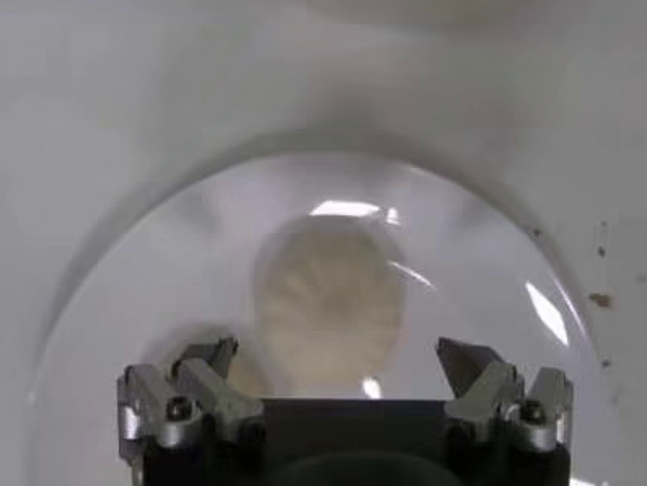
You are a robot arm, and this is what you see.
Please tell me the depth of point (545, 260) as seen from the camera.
30.0 cm
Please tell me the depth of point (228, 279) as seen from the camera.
28.6 cm
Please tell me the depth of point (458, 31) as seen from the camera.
30.9 cm
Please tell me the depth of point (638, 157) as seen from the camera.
32.1 cm
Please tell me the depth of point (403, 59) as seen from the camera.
30.5 cm
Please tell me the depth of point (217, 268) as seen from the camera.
28.5 cm
